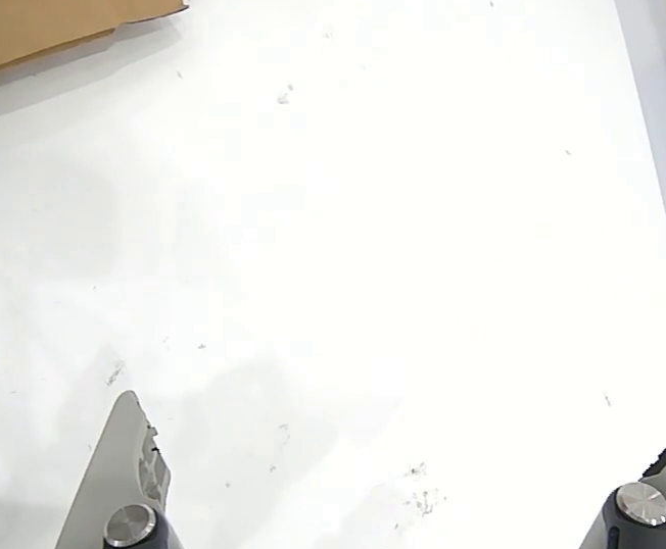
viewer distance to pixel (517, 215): 0.301 metres
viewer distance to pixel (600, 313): 0.316 metres
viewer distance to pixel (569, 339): 0.292 metres
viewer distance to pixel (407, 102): 0.282 metres
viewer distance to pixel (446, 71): 0.308 metres
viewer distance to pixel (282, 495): 0.181 metres
